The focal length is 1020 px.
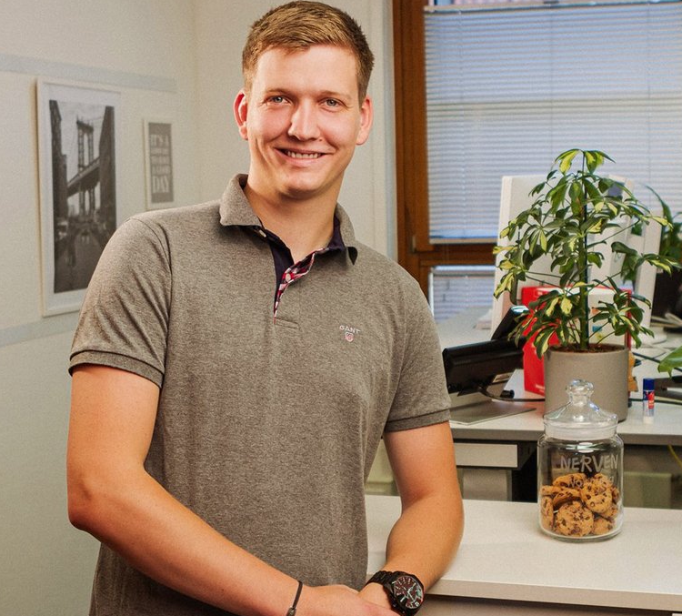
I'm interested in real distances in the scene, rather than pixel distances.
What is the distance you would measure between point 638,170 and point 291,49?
3.47 m

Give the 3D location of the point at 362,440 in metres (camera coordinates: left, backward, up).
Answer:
(-0.03, -1.43, -0.19)

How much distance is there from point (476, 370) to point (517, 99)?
251 cm

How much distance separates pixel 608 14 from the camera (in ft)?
15.0

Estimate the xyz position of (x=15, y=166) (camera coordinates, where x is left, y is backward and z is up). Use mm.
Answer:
(958, -3015, 417)

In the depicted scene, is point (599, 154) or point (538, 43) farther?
point (538, 43)

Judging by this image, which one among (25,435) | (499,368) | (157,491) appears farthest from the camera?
(25,435)

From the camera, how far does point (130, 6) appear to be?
3921 millimetres

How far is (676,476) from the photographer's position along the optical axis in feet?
8.12

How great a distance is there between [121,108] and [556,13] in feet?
6.78

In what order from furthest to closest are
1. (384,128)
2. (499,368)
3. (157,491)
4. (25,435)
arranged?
(384,128) → (25,435) → (499,368) → (157,491)

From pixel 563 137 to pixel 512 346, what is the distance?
2.36 metres

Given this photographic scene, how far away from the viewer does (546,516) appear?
1641mm

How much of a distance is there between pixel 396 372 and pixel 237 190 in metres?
0.36

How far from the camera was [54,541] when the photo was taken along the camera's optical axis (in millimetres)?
3178

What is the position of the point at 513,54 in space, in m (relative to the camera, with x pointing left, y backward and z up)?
(-0.79, -4.69, 1.16)

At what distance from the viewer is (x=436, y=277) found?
15.9ft

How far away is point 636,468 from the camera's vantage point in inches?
92.6

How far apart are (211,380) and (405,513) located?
1.35ft

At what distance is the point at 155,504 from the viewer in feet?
4.05

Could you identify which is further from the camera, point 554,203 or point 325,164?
point 554,203

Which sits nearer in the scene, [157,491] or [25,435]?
[157,491]

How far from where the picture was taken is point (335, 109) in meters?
1.46
